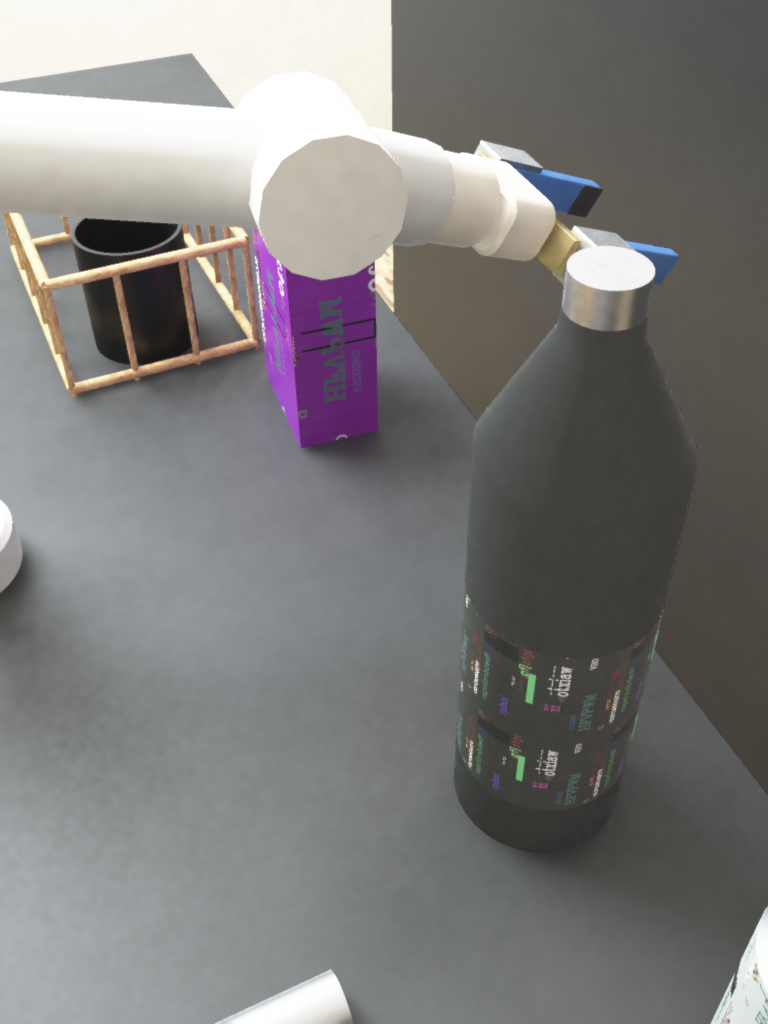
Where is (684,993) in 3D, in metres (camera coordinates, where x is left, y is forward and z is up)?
(-0.139, 0.494, -0.222)

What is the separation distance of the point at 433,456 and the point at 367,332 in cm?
10.4

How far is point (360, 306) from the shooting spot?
72.4 cm

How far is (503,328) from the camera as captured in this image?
1.397 meters

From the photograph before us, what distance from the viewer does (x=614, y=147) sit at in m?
1.046

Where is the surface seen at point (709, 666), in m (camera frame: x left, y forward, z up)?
(-0.348, 1.143, -0.165)

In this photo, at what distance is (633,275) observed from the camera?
0.363 meters

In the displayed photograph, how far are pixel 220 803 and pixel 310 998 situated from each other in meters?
0.129

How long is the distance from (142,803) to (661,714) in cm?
29.2

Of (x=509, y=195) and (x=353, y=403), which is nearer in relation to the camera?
(x=509, y=195)

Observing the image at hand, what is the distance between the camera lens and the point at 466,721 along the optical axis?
517 mm

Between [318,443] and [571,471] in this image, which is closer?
[571,471]

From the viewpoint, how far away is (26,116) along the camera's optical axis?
467 mm

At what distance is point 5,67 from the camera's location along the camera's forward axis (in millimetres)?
2516

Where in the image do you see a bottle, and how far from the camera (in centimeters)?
(569,562), 40.4 centimeters

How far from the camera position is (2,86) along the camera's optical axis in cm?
130.5

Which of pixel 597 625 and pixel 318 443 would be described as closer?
pixel 597 625

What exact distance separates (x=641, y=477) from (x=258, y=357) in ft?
1.763
